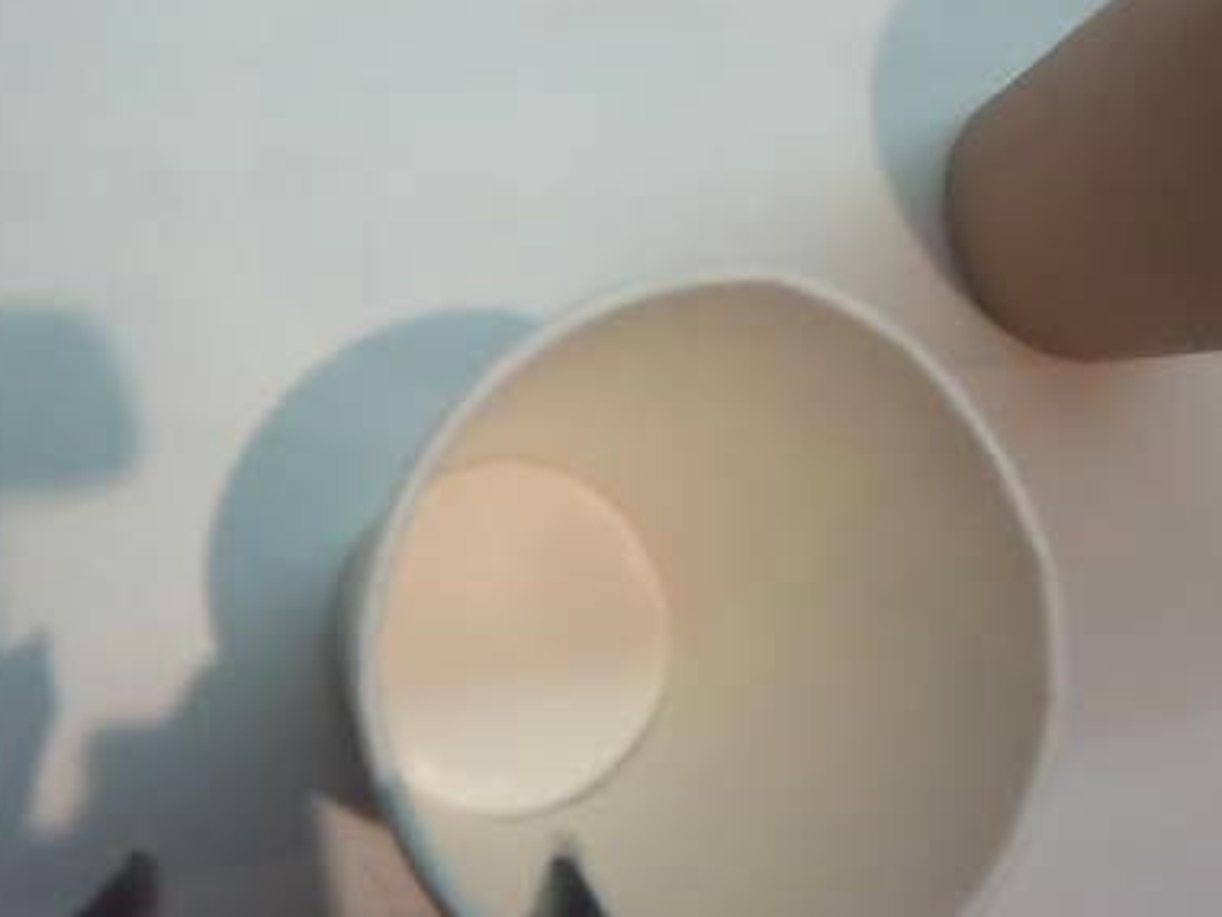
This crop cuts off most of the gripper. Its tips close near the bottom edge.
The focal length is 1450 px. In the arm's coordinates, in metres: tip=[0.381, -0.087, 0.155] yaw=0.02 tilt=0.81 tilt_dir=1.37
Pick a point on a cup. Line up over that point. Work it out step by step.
Cup: pixel (705, 622)
Spot straight below the gripper: (231, 822)
Gap right in the picture ≈ 0.068 m
Gap up in the picture ≈ 0.030 m
Picture right, in the arm's axes = (cos(yaw), sin(yaw)) = (cos(0.02), sin(0.02)) = (1.000, 0.020)
Picture up, in the arm's axes = (-sin(yaw), cos(yaw)) = (-0.020, 1.000)
Move = gap right × picture right + gap up × picture up = 0.068 × (1.000, 0.020) + 0.030 × (-0.020, 1.000) = (0.067, 0.031) m
Target = tip + move = (0.381, -0.087) + (0.067, 0.031) = (0.448, -0.056) m
Distance to move = √(0.067² + 0.031²) = 0.074 m
Lined up before the move (within 0.02 m)? 0.074 ≥ 0.02, so no
